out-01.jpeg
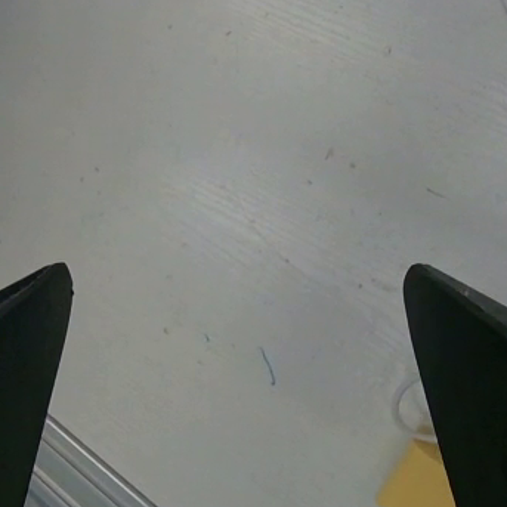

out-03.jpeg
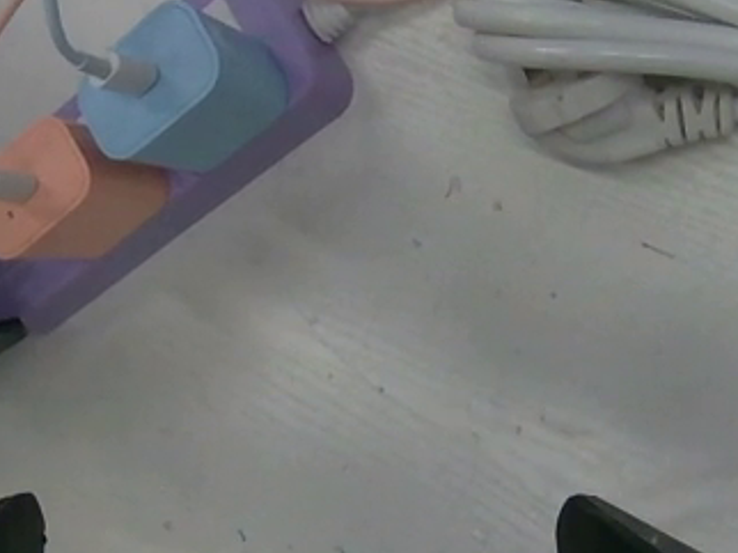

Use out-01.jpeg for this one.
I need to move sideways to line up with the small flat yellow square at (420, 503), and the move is 0.092 m right.
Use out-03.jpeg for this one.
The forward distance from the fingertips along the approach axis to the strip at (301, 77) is 0.162 m.
